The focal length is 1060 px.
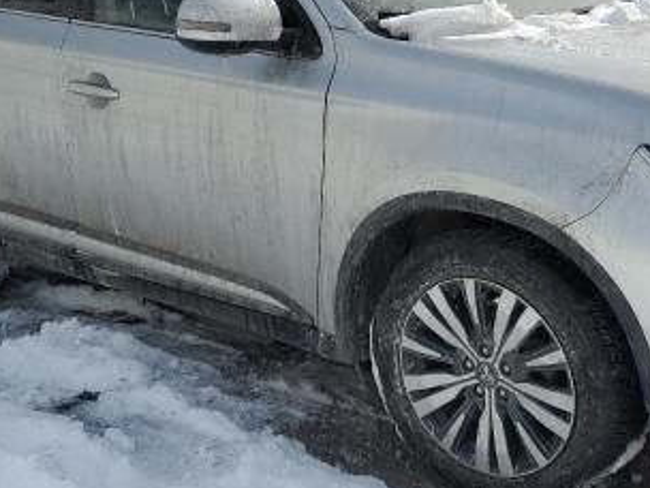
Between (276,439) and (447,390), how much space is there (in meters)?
0.68

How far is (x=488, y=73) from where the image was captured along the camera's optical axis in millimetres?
2848

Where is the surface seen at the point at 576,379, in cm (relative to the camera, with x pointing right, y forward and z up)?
(66, 276, -36)

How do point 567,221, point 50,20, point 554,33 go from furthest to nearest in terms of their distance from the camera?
point 50,20 > point 554,33 > point 567,221

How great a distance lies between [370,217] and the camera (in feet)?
10.1

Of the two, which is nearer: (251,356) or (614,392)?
(614,392)

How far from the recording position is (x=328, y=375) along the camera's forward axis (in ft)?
13.1

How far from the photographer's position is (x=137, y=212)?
3.79m

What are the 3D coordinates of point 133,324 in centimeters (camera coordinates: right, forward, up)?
(-79, 450, -33)

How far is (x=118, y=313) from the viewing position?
15.2 ft

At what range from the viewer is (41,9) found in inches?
159

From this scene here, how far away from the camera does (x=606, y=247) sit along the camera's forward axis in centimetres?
260

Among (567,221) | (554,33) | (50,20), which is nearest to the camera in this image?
(567,221)

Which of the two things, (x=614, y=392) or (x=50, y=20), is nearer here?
(x=614, y=392)

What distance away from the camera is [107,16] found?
3794 millimetres

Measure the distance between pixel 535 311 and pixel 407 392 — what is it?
0.54 metres

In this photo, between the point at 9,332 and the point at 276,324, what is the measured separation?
1.50 m

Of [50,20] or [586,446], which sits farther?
[50,20]

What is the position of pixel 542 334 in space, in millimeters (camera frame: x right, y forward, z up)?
(589, 2852, -247)

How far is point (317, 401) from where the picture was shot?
379cm

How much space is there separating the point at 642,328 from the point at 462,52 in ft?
3.02

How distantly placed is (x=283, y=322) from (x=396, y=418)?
1.68ft

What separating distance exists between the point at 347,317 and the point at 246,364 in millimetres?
943
